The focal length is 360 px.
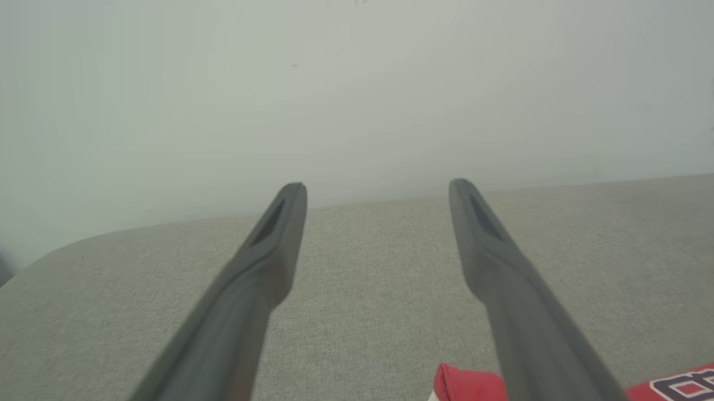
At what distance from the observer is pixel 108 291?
1.215 ft

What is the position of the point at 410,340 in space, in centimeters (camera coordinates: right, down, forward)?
(4.1, 10.4, 27.9)

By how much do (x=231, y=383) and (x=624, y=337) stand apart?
30.0 centimetres

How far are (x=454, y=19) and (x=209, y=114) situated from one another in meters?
0.415

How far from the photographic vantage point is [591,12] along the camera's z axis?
540 mm

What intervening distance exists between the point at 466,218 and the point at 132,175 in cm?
67.4

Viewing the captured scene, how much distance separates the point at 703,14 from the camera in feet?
1.801

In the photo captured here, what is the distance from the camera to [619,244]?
350mm

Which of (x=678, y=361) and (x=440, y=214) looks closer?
(x=678, y=361)

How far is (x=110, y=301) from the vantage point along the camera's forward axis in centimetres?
35.5

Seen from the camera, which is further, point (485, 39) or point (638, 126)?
point (638, 126)

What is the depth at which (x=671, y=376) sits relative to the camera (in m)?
0.227

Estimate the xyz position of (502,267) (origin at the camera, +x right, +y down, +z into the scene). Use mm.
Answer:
(29, 13, 72)

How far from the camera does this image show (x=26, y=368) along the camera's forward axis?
0.978ft

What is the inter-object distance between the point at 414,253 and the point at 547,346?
0.315 m

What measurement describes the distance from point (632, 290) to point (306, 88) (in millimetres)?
495

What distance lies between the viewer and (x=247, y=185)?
0.651 m

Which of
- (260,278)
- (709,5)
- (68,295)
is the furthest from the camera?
(709,5)

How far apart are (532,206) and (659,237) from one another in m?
0.135

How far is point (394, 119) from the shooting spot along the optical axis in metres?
0.608

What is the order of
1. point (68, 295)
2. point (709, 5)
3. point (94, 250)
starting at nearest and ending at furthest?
point (68, 295)
point (94, 250)
point (709, 5)

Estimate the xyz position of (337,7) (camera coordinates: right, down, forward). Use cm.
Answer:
(-2.9, -28.6, 51.8)

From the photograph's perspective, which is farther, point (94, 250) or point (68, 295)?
point (94, 250)
